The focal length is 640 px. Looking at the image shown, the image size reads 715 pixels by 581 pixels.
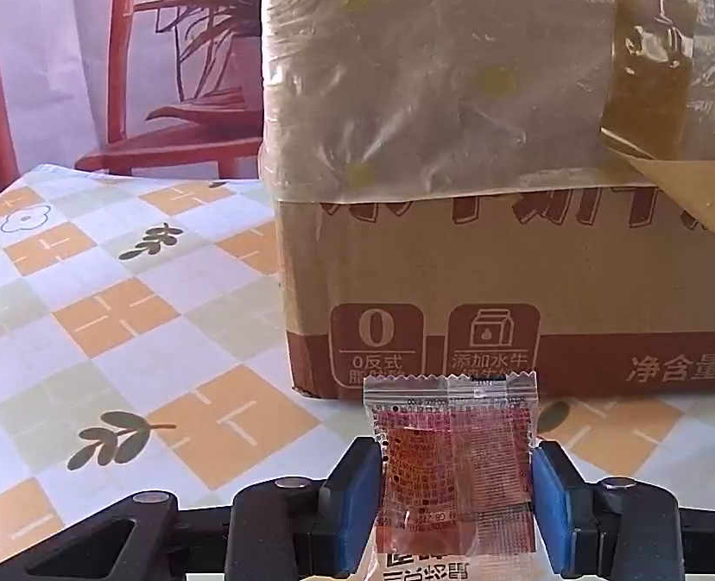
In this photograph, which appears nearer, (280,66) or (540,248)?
(280,66)

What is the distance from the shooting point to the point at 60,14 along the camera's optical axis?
540mm

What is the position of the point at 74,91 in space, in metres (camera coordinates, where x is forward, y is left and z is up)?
(0.589, 0.291, 0.198)

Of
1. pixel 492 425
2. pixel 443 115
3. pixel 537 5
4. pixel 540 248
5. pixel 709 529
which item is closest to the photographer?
pixel 709 529

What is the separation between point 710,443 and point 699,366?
1.36 inches

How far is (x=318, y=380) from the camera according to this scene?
0.857ft

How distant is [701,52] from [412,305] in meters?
0.137

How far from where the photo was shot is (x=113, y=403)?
0.898 ft

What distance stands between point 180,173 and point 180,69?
0.117 metres

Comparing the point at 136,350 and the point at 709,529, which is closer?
the point at 709,529

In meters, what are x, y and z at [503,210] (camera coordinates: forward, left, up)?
(0.216, -0.049, 0.028)

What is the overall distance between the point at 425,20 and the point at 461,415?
0.378 ft

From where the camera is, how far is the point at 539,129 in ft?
0.646

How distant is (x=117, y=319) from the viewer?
1.074ft

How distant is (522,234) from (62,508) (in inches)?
7.98

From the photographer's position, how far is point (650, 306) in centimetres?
23.6

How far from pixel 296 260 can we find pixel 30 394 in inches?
6.08

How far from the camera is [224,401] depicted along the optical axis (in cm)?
27.5

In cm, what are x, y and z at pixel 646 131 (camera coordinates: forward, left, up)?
(19.3, -9.4, 5.3)

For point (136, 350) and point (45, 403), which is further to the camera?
point (136, 350)

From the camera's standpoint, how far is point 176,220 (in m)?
0.423

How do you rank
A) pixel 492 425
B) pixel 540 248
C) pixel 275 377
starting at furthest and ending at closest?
pixel 275 377
pixel 540 248
pixel 492 425

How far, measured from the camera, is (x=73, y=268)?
0.374 meters
